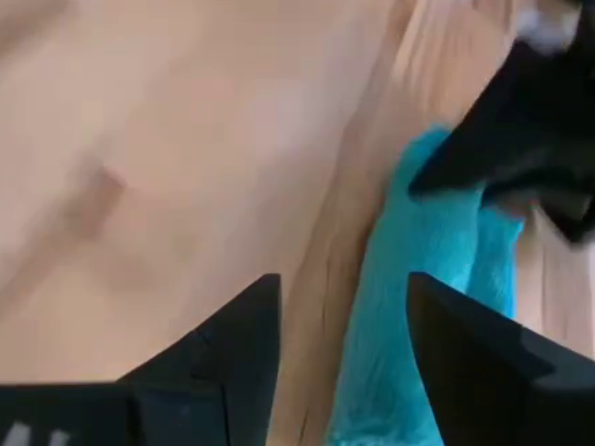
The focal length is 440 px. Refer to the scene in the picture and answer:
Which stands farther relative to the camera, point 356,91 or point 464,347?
point 356,91

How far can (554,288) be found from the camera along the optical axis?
0.829 ft

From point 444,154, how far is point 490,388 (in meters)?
0.109

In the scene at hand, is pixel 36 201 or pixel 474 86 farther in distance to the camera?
pixel 474 86

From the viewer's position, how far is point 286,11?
235mm

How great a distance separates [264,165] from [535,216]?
0.607 ft

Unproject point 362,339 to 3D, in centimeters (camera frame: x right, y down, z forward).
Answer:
(2.3, 4.1, 15.6)

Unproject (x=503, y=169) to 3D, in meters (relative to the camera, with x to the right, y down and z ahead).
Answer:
(0.076, -0.020, 0.161)

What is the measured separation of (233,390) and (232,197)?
115 millimetres

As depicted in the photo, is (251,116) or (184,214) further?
(251,116)

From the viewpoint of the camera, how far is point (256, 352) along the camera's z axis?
0.255ft

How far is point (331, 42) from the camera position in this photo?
0.243 meters

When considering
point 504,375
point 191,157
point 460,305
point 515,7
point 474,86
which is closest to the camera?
point 504,375

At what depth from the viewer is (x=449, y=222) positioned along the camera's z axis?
180mm

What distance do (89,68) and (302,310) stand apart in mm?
121

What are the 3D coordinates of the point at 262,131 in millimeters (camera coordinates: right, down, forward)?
(-15, -40, 194)

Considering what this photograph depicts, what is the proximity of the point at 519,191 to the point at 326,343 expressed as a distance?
0.118m

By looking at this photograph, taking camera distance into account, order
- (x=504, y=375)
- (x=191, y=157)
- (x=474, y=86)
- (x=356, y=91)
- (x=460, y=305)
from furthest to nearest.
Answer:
(x=474, y=86), (x=356, y=91), (x=191, y=157), (x=460, y=305), (x=504, y=375)

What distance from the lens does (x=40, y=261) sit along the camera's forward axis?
13.2cm

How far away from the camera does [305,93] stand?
217 millimetres

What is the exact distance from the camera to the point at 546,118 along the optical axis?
0.166 m

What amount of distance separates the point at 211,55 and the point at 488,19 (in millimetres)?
269

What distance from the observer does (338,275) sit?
0.182 meters
